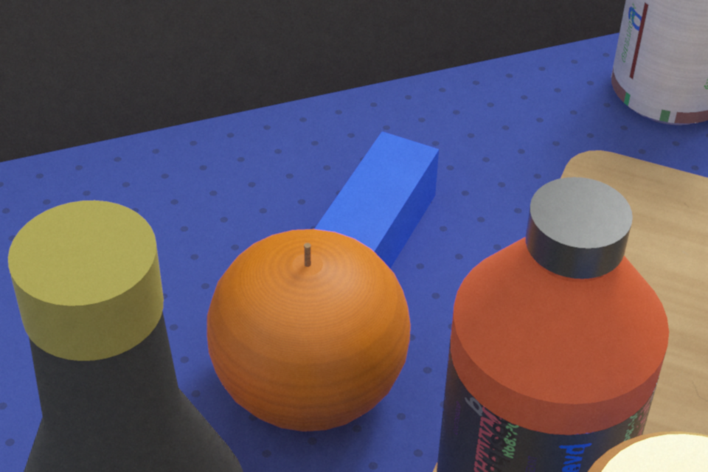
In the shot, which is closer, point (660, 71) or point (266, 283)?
point (266, 283)

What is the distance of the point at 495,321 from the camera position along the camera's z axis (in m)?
0.402

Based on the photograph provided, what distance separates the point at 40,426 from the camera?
1.007 ft

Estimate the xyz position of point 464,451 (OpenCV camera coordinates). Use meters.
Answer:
(0.037, 0.072, 0.439)

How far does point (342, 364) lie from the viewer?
1.560 feet

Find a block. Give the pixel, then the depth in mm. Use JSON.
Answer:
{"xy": [386, 196], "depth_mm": 575}

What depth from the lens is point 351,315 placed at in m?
0.476

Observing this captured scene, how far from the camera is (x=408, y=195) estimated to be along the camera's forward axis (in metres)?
0.575

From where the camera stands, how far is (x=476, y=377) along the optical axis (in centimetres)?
41.0

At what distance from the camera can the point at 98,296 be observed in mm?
260

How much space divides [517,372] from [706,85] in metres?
0.287

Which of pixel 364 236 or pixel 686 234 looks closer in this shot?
pixel 364 236

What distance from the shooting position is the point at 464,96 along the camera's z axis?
67.0 cm

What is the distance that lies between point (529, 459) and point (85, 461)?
0.171 meters

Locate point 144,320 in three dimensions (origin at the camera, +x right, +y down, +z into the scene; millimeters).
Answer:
(-43, 17, 271)

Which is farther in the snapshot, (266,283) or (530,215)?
(266,283)

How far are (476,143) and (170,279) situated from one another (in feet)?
0.554

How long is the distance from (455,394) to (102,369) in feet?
0.591
